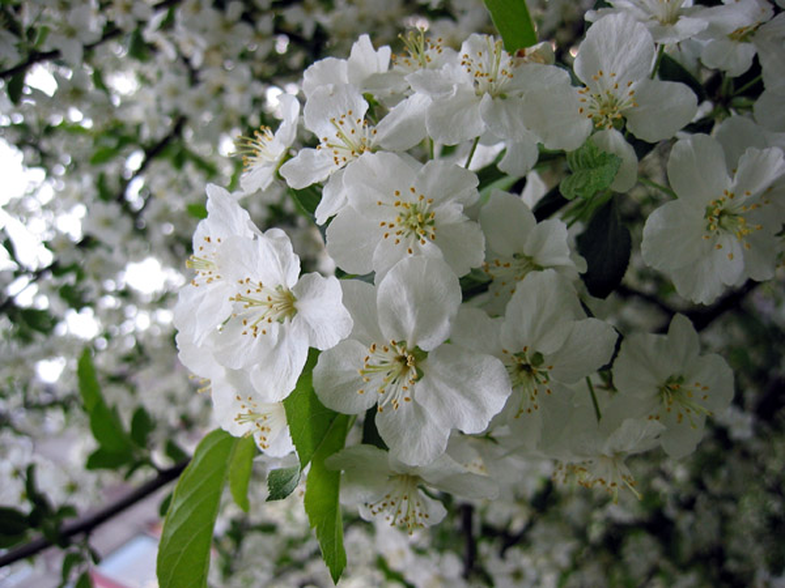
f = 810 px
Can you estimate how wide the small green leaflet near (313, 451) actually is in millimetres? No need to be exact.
16
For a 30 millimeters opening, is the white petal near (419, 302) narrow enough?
Yes
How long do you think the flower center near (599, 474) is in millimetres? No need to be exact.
19
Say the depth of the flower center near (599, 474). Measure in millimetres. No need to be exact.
193
